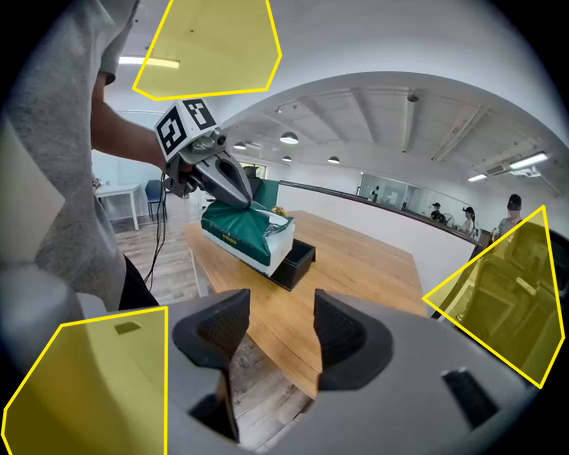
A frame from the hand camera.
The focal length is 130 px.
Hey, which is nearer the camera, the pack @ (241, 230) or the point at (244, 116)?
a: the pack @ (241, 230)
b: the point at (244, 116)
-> a: the pack @ (241, 230)
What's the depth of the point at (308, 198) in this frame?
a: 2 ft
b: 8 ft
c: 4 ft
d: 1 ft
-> c: 4 ft
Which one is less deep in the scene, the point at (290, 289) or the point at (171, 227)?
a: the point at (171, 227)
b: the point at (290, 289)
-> b: the point at (290, 289)
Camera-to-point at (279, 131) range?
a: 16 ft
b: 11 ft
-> a: 16 ft
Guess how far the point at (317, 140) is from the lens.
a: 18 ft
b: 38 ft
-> a: 18 ft
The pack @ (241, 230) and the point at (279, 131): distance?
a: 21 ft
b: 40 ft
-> a: 21 ft
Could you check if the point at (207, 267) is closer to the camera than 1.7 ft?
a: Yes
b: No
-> a: Yes
